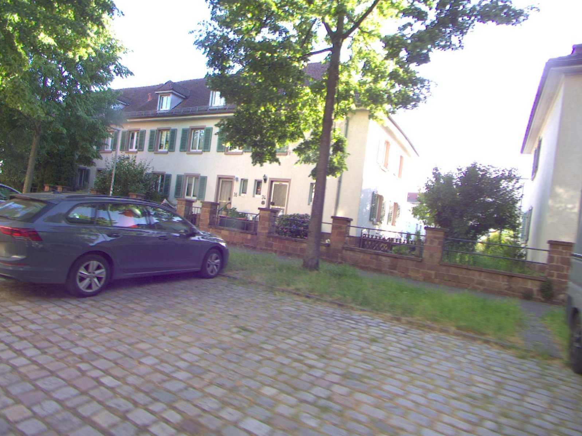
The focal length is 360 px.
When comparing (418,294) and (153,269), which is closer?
(153,269)

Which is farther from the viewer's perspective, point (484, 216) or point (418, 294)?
point (484, 216)

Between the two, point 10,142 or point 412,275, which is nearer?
point 412,275

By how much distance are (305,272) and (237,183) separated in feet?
39.0

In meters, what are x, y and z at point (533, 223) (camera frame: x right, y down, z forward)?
(9.51, 0.20, 14.57)

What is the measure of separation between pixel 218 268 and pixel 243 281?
70 centimetres

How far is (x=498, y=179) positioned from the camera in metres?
11.8

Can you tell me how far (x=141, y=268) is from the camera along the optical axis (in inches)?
227

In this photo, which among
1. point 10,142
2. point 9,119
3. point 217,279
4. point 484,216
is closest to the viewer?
point 217,279

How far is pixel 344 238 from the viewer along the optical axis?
39.5 ft

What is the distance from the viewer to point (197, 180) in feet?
69.4

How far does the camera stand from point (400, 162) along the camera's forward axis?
21920 mm

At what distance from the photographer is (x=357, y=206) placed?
1602 centimetres

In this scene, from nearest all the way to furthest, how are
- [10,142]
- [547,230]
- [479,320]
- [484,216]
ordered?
[479,320] → [547,230] → [484,216] → [10,142]

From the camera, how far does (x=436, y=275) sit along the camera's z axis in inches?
417

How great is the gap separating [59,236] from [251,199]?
46.6 ft

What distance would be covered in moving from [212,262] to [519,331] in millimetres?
5554

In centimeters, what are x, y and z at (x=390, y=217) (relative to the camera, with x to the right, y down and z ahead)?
(561, -2, 2051)

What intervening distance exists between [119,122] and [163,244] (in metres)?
16.8

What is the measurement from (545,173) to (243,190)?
516 inches

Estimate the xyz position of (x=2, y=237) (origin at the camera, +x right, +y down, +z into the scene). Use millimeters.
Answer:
(-3679, 241, 4418)

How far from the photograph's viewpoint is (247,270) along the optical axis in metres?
7.88

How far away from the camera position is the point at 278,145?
10645mm
